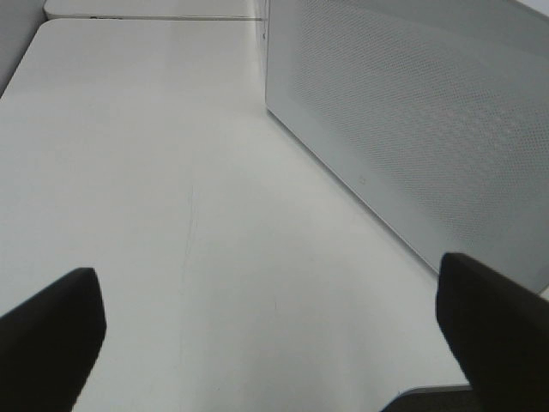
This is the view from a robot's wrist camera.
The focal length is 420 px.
| pixel <416, 298> camera range | 38.6 centimetres. |
| pixel <399, 182> camera range | 38.2 centimetres. |
| pixel <486, 248> camera range | 32.5 centimetres. |
| pixel <69, 268> camera range | 39.5 centimetres. |
| pixel <123, 138> camera range | 50.8 centimetres. |
| pixel <347, 288> camera range | 39.0 centimetres. |
| pixel <160, 247> z distance from camera | 41.2 centimetres. |
| pixel <416, 298> / pixel <69, 268> distance | 32.0 centimetres. |
